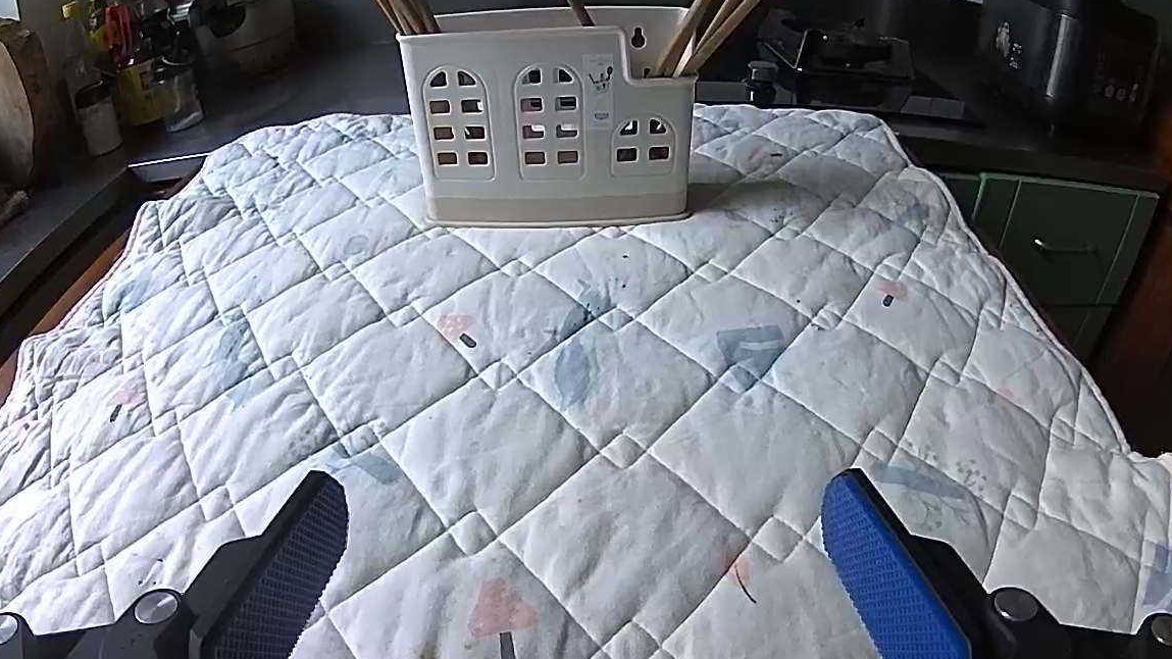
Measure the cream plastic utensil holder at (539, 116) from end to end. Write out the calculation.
True size ≈ 18.5 cm
Edge pixels: (414, 120), (691, 113)
Apparent size = sqrt((691 - 414)^2 + (120 - 113)^2) = 277 px
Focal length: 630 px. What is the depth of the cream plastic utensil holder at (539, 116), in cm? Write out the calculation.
Distance from the camera = focal length * true size / apparent size = 630 * 18.5 / 277 = 42.1 cm
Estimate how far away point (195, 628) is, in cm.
6.2
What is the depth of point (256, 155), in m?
0.597
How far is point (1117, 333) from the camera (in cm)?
79.7
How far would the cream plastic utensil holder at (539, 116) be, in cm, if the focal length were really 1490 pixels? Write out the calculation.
Distance from the camera = focal length * true size / apparent size = 1490 * 18.5 / 277 = 99.5 cm
